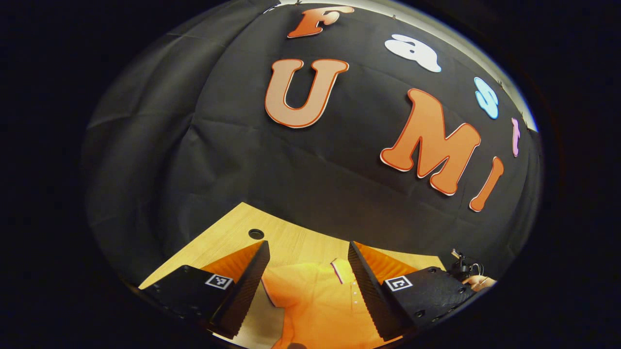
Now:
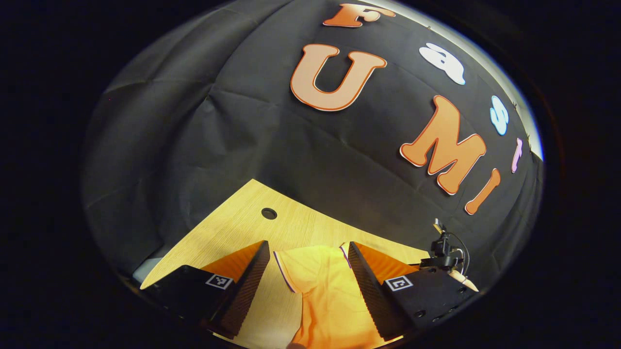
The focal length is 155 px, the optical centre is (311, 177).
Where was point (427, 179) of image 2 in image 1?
[419, 183]
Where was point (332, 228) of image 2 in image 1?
[322, 245]
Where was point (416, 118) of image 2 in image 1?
[392, 119]
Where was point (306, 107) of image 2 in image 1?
[281, 126]
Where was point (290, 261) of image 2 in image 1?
[274, 278]
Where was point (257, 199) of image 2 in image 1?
[245, 221]
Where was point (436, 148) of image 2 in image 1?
[421, 148]
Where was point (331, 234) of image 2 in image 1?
[321, 251]
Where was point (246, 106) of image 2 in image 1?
[225, 132]
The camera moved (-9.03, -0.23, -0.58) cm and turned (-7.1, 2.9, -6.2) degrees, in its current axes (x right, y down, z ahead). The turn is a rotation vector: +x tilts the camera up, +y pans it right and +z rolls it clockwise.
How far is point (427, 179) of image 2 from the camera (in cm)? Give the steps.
Same point in image 1: (419, 183)
Lens distortion: too large to triangulate
Estimated depth ≈ 46.1 cm
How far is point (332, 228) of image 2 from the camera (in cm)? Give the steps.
Same point in image 1: (322, 245)
Lens distortion: too large to triangulate
Estimated depth ≈ 57.6 cm
